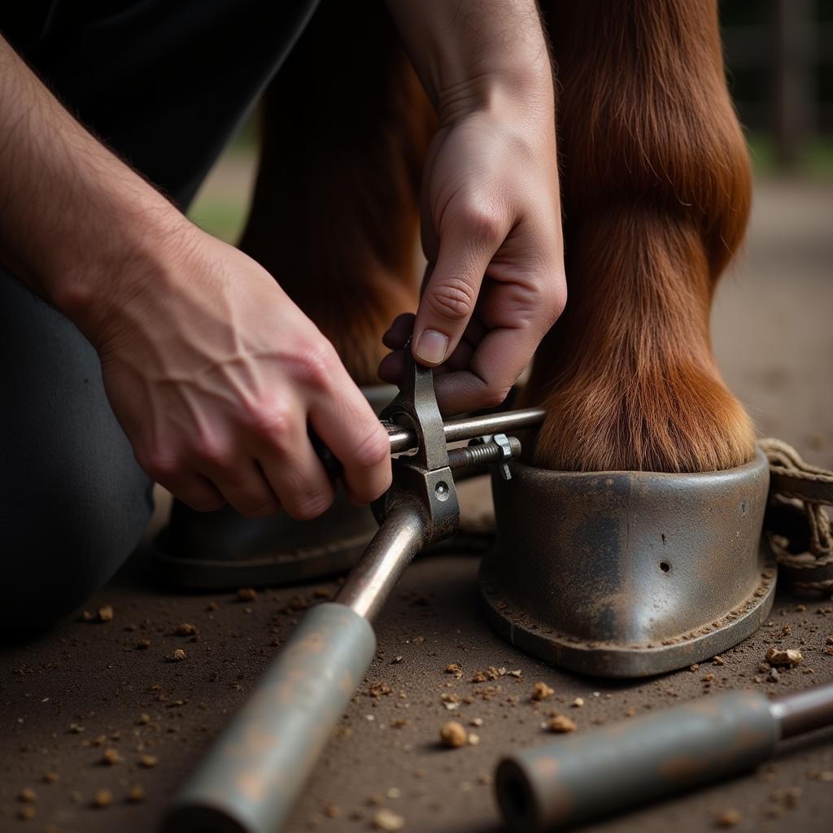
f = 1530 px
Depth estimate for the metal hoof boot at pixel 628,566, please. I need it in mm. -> ~710 millimetres
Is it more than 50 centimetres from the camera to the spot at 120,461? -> Yes
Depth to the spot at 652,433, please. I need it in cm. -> ~73.5 centimetres
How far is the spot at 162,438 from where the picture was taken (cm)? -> ~65.9 centimetres
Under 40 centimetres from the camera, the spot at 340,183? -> No
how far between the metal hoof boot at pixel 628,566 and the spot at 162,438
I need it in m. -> ~0.222 metres
